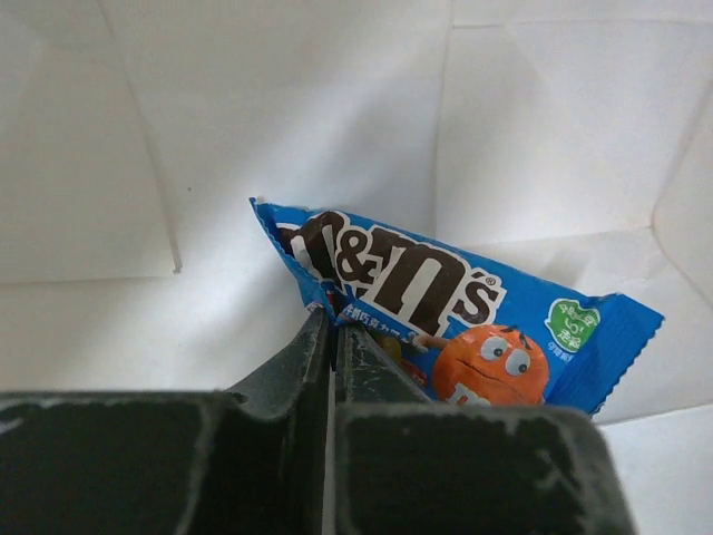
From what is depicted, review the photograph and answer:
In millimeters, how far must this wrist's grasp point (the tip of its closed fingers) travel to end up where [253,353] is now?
39

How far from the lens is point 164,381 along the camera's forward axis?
151 mm

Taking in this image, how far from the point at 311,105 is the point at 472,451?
19.9 cm

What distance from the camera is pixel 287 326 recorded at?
0.158 metres

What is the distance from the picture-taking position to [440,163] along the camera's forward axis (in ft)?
0.614

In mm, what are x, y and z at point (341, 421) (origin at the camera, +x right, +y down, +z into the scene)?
(-1, 11, 33)

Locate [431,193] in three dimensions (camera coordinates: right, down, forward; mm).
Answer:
(32, -32, 181)

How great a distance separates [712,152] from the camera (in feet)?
0.605

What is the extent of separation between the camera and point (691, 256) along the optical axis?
163mm

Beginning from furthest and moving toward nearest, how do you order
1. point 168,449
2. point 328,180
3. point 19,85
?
1. point 19,85
2. point 328,180
3. point 168,449

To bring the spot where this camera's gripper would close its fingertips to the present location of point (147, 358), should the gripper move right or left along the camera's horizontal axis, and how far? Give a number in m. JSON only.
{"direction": "left", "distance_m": 0.075}

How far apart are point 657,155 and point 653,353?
0.295 feet

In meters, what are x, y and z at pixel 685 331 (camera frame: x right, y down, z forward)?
(0.116, 0.021, 0.152)

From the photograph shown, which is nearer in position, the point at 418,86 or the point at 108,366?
the point at 108,366

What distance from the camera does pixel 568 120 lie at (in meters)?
0.195

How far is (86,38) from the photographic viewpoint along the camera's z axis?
235mm

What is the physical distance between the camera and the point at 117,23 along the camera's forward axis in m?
0.240

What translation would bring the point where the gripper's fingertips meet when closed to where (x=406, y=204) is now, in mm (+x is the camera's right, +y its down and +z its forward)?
(20, -46, 29)

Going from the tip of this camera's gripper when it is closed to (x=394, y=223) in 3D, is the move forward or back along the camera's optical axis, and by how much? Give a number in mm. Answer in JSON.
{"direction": "forward", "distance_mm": 26}

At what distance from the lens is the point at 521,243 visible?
16.9cm

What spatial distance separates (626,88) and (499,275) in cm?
14.1

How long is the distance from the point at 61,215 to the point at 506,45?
0.733ft

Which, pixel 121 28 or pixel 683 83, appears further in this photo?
pixel 121 28

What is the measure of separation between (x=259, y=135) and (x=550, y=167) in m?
0.129

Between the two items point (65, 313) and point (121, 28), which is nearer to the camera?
point (65, 313)

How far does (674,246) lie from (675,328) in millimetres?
34

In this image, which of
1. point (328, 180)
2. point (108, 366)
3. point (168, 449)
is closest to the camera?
point (168, 449)
